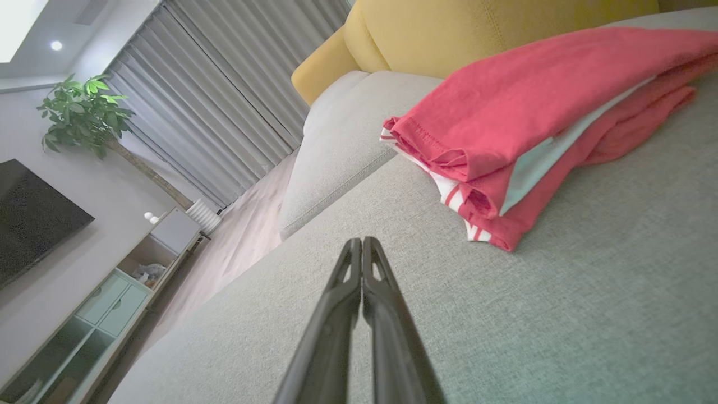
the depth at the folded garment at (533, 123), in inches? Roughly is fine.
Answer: 6 in
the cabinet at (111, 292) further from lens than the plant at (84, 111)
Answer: no
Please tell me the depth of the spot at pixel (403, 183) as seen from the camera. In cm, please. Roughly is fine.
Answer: 32 cm
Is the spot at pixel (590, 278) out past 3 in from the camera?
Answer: yes
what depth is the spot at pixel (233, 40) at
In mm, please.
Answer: 3040 mm
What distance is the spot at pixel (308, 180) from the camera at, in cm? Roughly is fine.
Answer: 69 cm
